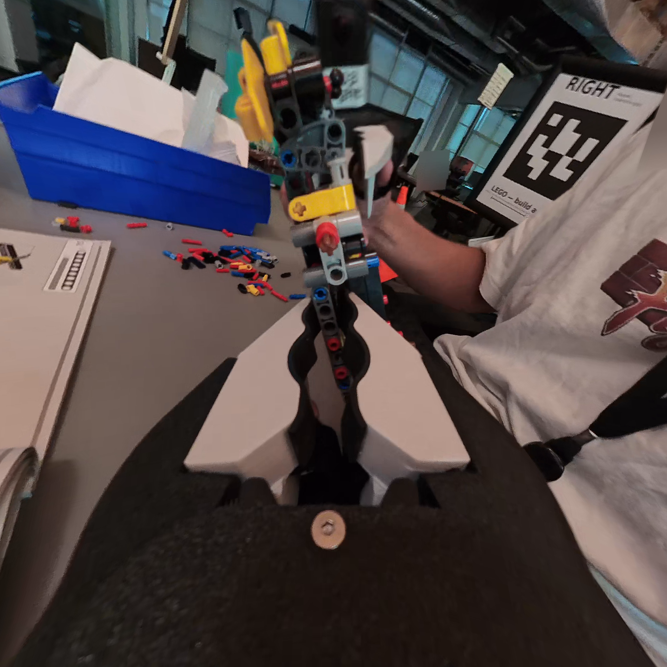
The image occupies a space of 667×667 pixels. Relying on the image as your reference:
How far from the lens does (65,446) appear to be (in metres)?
0.162

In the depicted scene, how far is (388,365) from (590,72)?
0.830 meters

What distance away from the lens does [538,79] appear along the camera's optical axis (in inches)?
181.27

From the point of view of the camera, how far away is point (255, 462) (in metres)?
0.065

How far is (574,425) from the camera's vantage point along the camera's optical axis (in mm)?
245

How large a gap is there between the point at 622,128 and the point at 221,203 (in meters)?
0.724

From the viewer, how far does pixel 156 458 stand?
6.5 centimetres

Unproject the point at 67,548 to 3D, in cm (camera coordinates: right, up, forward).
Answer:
(-12.3, -10.0, 13.2)

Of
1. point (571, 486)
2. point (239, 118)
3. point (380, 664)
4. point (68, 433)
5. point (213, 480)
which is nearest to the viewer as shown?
point (380, 664)

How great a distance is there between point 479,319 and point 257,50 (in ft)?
1.953

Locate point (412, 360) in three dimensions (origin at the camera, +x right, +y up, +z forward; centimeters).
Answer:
(2.7, -0.9, 9.5)

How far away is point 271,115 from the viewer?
8.8 cm

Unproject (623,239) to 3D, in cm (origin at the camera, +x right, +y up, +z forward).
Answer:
(26.9, 8.7, 26.2)

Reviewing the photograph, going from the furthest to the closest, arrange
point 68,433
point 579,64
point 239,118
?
point 579,64 > point 68,433 > point 239,118

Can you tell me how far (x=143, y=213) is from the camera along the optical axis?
0.390m

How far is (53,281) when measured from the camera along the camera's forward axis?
0.813 feet

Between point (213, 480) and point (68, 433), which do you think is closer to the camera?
point (213, 480)

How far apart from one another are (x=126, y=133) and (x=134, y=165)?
3.4 cm

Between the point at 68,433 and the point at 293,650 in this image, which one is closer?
the point at 293,650

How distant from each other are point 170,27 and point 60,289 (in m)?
1.329

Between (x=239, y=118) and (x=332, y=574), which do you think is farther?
(x=239, y=118)

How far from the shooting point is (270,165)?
0.968 meters

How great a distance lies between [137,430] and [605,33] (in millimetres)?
5273
